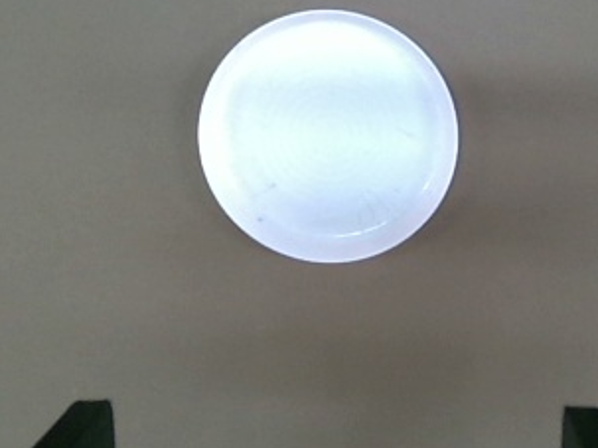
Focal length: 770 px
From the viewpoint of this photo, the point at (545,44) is 20.4 in away.
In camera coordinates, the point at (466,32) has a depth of 20.6 in.
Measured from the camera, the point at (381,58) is 20.8 in away.
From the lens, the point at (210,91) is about 21.2 in away.
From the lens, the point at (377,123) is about 21.5 in away.
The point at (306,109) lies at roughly 21.6 in from the camera.
